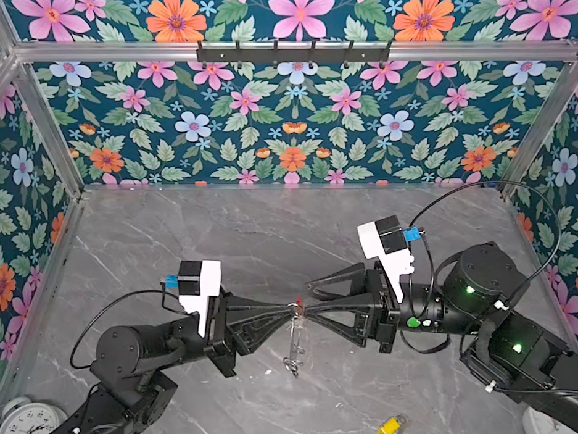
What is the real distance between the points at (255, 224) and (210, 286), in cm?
65.9
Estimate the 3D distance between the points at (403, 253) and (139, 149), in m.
0.864
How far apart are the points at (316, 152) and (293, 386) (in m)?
0.596
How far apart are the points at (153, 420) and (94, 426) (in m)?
0.083
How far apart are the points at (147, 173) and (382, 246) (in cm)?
89.4
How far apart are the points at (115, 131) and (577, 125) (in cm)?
107.6
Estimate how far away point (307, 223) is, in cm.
116.0
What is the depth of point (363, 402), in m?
0.874
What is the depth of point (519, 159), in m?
1.173
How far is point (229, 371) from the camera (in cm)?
54.2
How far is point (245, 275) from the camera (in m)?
1.059
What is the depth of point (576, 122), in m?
1.006
